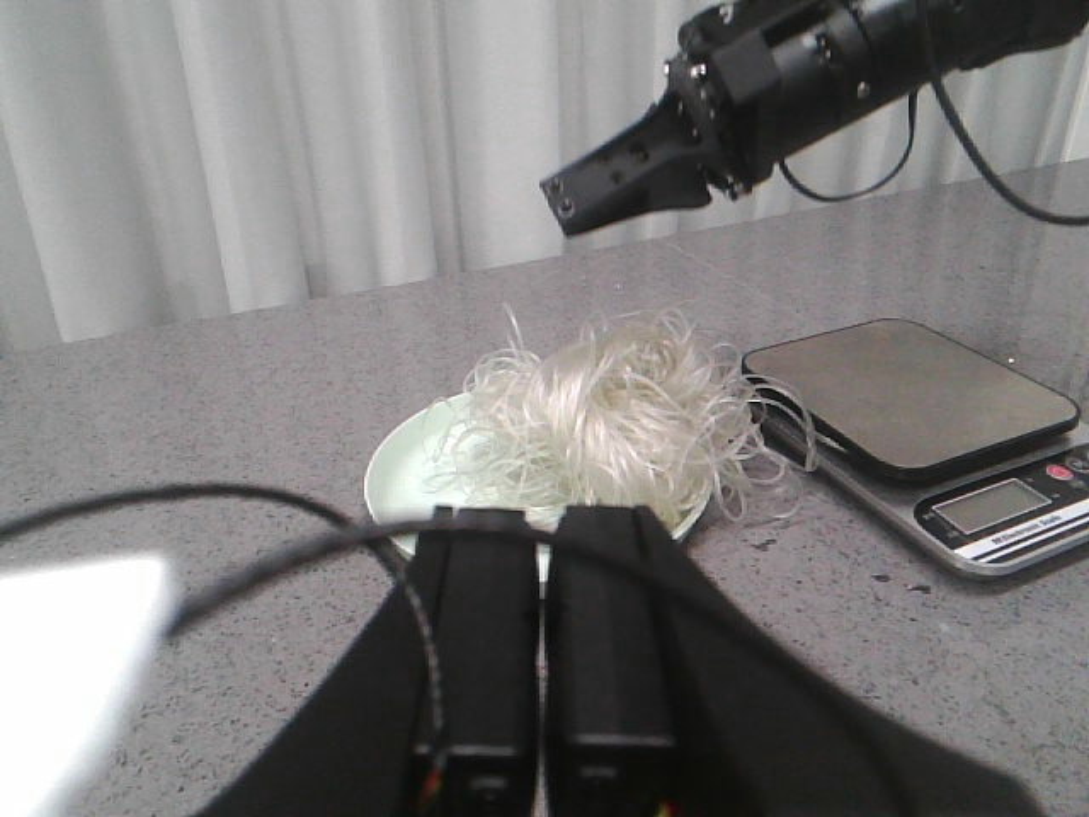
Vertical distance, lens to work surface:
0.271m.
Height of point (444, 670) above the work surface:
0.210m.
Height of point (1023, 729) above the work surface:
0.000m.
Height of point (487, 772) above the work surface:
0.208m.
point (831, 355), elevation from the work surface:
0.038m.
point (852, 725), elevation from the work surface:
0.214m.
